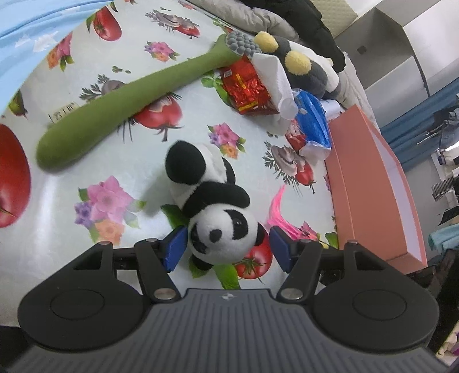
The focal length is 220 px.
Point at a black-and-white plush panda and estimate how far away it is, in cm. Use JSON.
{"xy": [212, 209], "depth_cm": 14.0}
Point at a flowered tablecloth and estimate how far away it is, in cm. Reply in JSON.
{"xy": [86, 161], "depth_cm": 15.9}
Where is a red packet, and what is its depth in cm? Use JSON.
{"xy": [247, 86], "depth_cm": 30.7}
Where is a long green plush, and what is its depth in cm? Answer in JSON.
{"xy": [126, 106], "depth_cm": 18.4}
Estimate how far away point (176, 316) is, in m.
0.048
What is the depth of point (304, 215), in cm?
30.1
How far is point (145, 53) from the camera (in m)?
0.259
